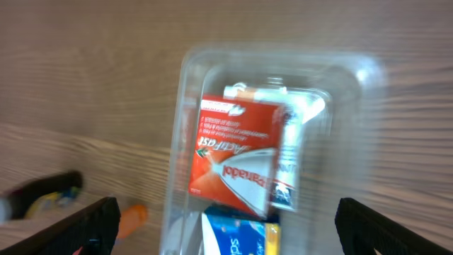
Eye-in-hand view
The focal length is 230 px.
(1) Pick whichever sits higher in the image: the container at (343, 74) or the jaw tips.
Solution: The container at (343, 74).
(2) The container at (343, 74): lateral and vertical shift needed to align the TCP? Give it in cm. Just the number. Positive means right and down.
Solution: (11.8, -2.4)
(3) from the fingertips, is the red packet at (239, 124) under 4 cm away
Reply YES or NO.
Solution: NO.
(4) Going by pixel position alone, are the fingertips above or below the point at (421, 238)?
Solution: Above.
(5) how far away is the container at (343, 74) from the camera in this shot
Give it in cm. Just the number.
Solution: 22.8
